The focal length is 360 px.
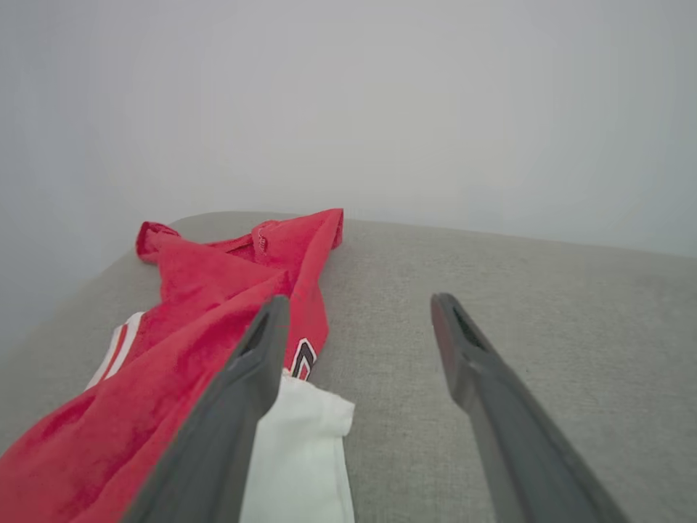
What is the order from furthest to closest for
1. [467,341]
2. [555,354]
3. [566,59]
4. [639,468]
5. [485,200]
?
[485,200]
[566,59]
[555,354]
[639,468]
[467,341]

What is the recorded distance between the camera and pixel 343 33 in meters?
0.48

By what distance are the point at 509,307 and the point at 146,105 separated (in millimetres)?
609

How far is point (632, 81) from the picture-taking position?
459 mm

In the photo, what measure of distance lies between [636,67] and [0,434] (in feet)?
2.50

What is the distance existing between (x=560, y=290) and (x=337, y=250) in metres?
0.22

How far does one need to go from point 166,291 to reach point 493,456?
0.31 meters

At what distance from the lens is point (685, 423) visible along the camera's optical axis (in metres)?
0.22

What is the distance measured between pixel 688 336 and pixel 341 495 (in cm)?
29.9

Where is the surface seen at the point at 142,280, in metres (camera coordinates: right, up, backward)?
(-0.208, -0.019, -0.366)

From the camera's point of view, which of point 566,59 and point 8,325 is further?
point 8,325

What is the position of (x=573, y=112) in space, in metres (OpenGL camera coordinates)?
(0.325, 0.215, -0.489)

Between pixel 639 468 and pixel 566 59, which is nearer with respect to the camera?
pixel 639 468

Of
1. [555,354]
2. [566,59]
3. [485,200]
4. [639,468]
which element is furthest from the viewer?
[485,200]

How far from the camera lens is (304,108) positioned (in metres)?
0.54

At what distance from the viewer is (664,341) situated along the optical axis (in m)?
0.27

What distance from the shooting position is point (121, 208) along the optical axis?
0.68m

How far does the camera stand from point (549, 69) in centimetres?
46.6

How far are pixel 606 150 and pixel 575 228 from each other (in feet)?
0.43

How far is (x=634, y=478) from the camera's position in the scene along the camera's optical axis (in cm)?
19.4

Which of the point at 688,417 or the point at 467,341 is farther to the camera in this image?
the point at 688,417

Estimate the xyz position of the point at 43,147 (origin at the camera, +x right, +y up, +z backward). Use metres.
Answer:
(-0.548, 0.204, -0.636)

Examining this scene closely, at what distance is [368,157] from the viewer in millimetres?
563
